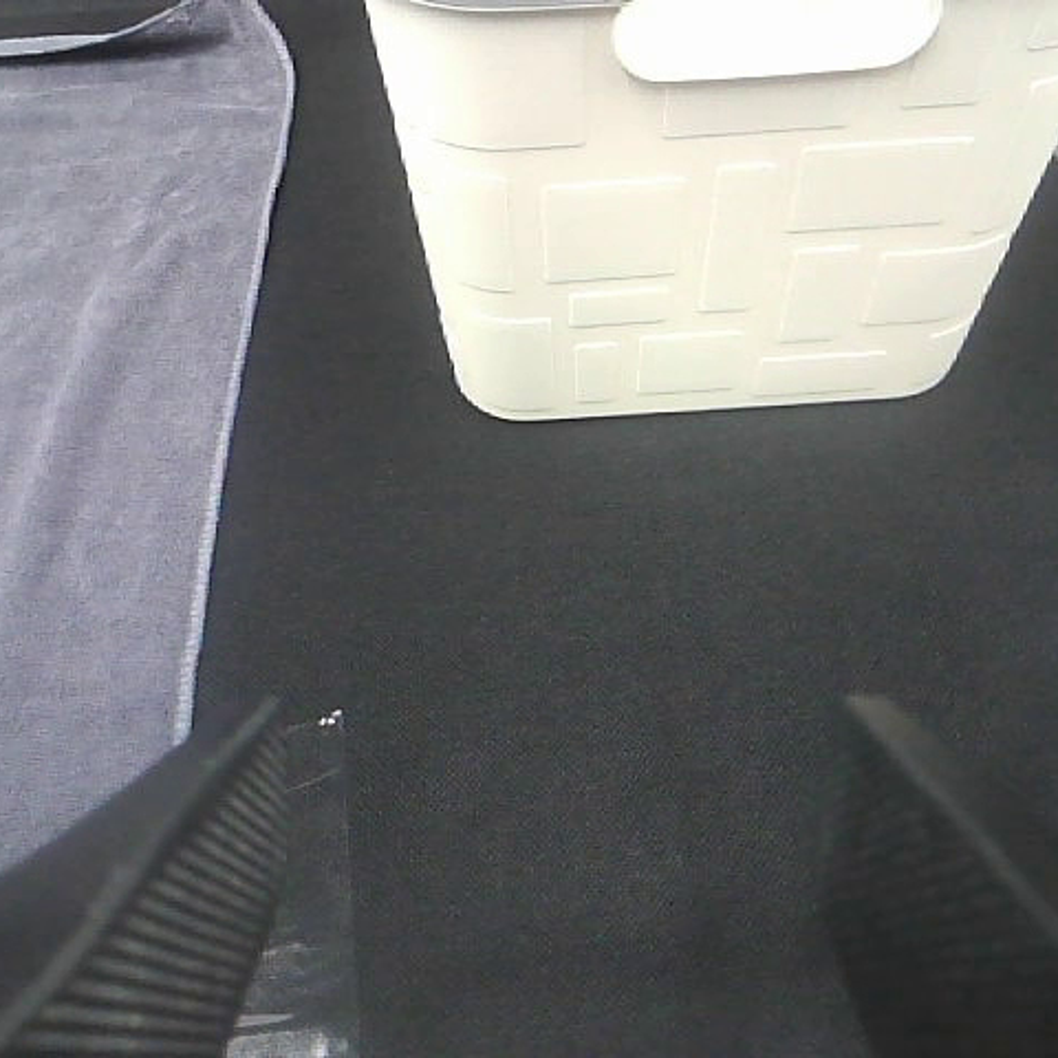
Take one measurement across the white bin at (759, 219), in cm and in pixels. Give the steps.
Physical size ~ 20.8 cm
Edge pixels: (415, 209), (1023, 209)
Apparent size = 1023 - 415 = 608 px
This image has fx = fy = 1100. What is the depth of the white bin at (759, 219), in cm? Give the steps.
Distance from the camera = focal length * physical size / apparent size = 1100 * 20.8 / 608 = 37.6 cm
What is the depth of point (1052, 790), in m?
0.36
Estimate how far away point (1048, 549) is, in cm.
42.1
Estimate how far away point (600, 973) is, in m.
0.33
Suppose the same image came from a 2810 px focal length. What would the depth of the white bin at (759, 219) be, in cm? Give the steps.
Distance from the camera = focal length * physical size / apparent size = 2810 * 20.8 / 608 = 96.1 cm
